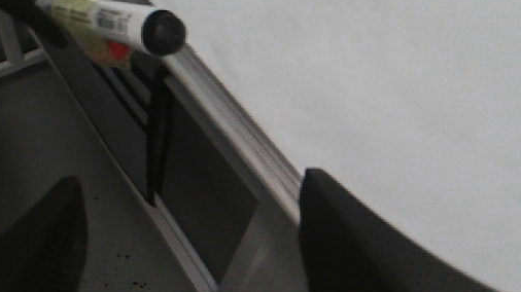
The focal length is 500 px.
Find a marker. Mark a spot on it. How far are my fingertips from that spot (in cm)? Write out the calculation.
Where the fingertips would meet: pixel (198, 210), depth ≈ 11.7 cm
Marker: pixel (151, 30), depth ≈ 16.1 cm
Ahead = object depth − fingertip depth = 16.1 − 11.7 = 4.4 cm
Right of the fingertips ≈ -1.5 cm
Down from the fingertips ≈ -4.6 cm
Straight-line distance = √(ahead² + right² + down²) = √(4.4² + (-1.5)² + (-4.6)²) = 6.5 cm
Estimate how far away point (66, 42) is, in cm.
23.7
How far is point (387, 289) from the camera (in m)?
0.07
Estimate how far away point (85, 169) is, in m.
1.21
